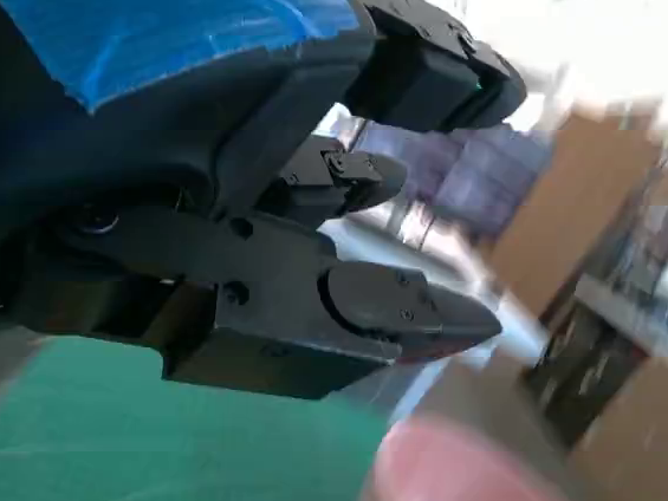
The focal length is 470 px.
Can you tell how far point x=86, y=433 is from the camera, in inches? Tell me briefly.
The range from the camera to point x=86, y=433 is 12.2in.
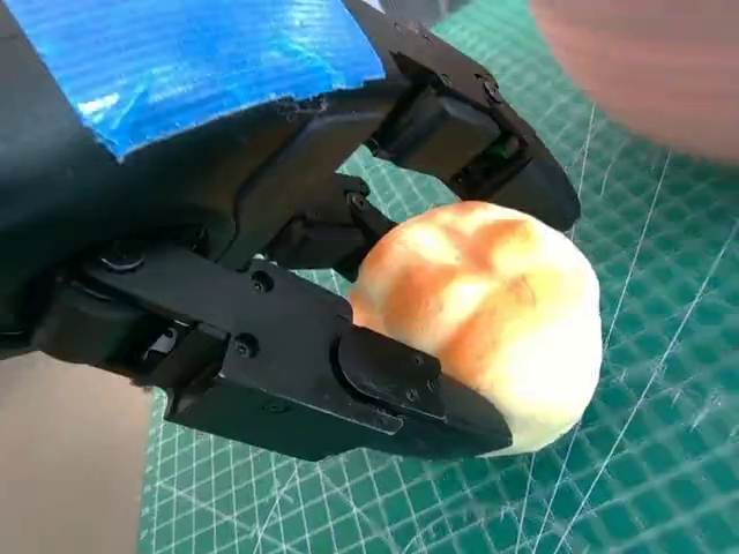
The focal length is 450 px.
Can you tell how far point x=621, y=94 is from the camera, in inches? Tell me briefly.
The range from the camera to point x=621, y=94 is 5.3in.
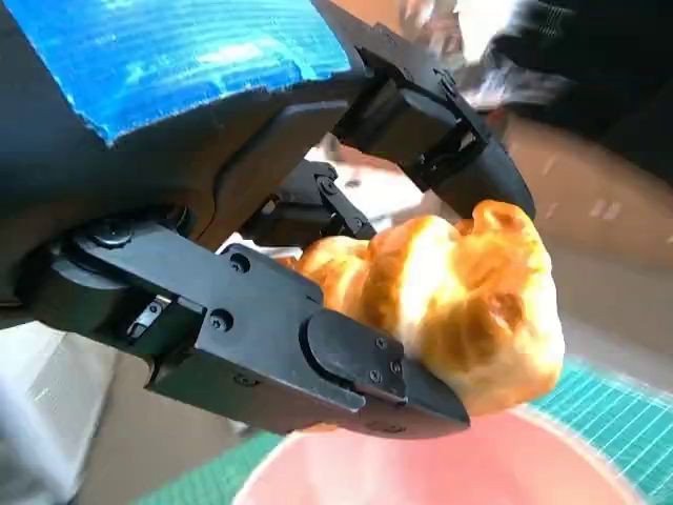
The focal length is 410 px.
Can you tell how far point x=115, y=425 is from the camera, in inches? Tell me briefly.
The range from the camera to point x=115, y=425 is 45.7in.
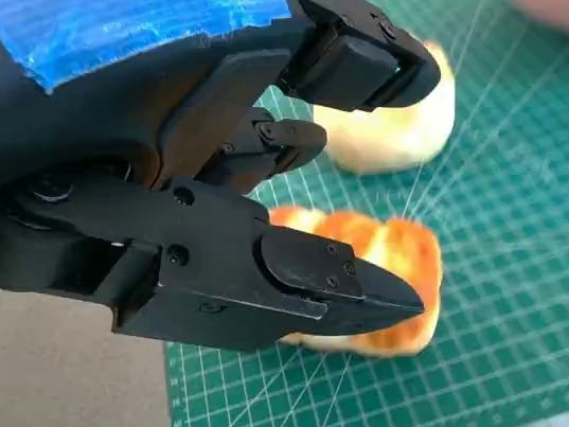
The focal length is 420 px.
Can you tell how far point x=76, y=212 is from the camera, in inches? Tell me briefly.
The range from the camera to point x=76, y=212 is 2.5in.
